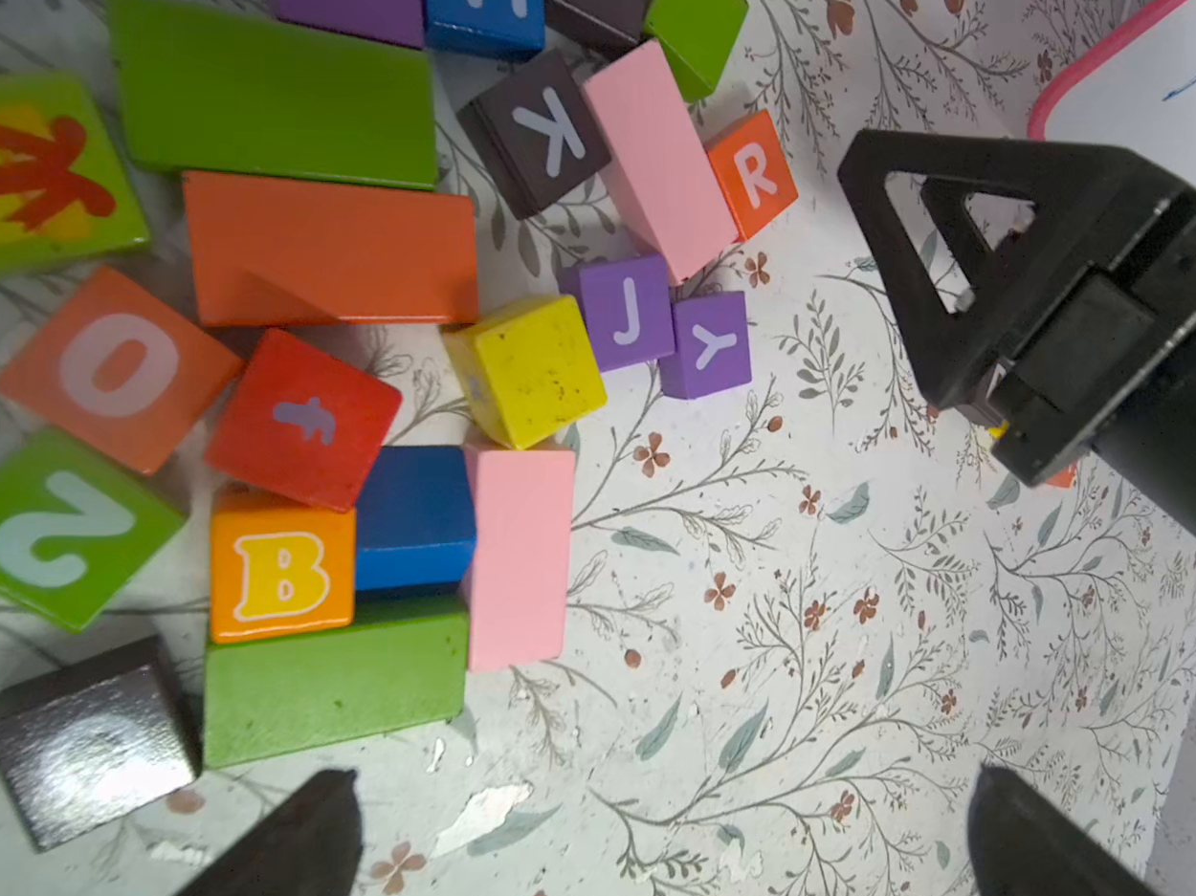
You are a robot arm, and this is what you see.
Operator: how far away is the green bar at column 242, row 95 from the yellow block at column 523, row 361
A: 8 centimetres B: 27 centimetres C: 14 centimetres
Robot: A
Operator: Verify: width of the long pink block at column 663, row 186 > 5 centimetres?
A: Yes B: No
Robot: B
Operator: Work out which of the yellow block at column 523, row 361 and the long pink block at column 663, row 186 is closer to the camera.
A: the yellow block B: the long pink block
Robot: A
